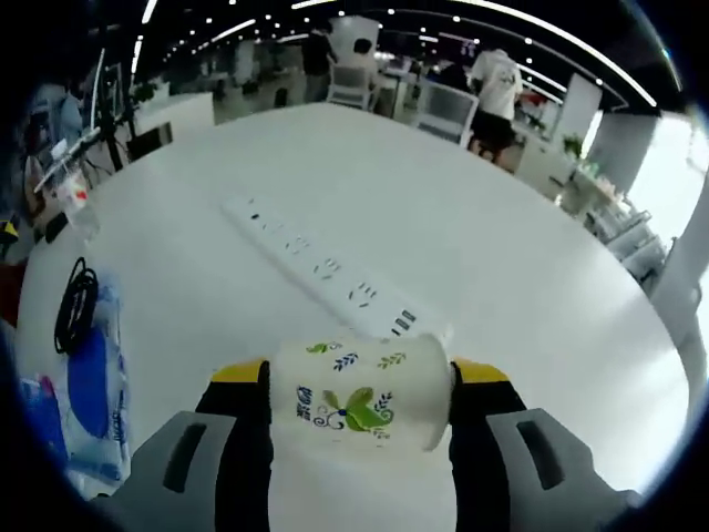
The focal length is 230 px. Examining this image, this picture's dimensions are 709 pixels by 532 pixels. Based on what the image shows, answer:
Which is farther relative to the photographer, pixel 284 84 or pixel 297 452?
pixel 284 84

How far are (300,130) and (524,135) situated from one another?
2536mm

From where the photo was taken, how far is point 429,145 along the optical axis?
1.716ft

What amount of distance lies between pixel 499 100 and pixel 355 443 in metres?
2.406

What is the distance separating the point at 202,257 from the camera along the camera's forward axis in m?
0.201

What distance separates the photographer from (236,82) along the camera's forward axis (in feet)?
10.620

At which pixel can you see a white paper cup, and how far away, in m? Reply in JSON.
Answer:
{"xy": [361, 389], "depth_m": 0.084}

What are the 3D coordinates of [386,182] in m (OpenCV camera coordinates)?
(0.041, -0.121, 0.344)

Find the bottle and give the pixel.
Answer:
(73, 198)

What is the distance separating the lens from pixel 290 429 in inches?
3.17

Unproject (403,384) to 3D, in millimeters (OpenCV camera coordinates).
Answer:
(18, 50, 85)

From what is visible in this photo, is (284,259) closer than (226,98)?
Yes

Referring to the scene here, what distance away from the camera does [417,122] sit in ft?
5.780

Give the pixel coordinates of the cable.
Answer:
(75,305)

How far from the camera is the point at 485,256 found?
0.259 m

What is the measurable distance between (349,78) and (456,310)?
2897mm

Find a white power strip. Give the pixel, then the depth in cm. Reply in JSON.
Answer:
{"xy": [322, 262], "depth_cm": 21.9}

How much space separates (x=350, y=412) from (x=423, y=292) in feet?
0.488

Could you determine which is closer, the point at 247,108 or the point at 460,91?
the point at 460,91

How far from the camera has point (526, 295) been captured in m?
0.225

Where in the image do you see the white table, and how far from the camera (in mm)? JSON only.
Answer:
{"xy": [465, 244], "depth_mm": 268}

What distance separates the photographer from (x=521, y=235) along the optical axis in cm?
31.0
